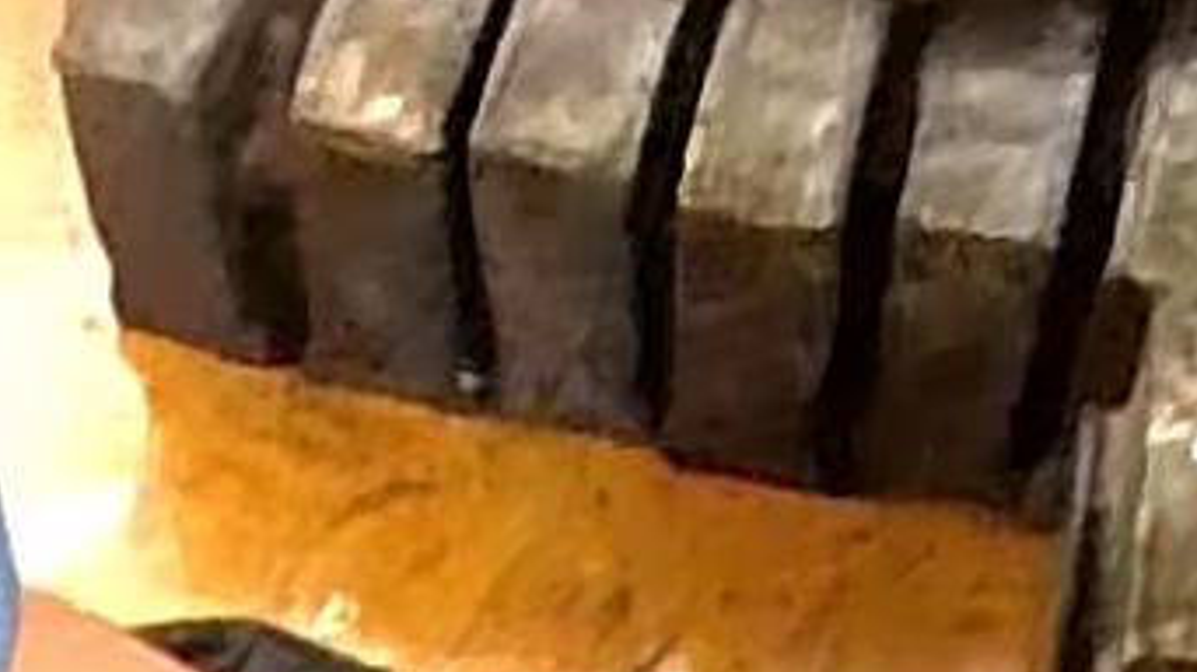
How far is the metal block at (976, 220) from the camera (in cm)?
98.7
